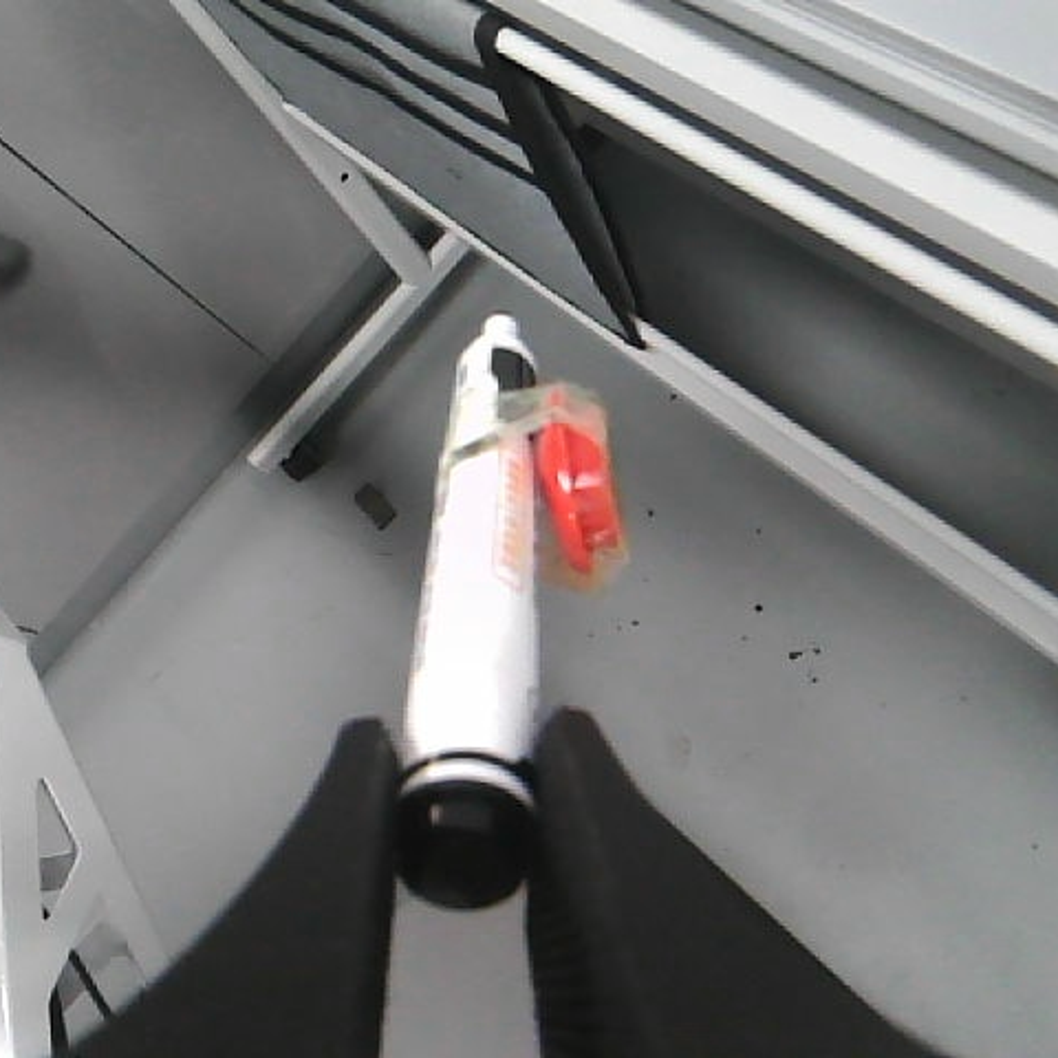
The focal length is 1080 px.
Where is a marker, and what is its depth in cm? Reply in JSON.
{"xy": [474, 704], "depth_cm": 11.0}
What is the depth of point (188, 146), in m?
0.949
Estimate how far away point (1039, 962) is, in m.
0.866
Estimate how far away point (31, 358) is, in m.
1.002
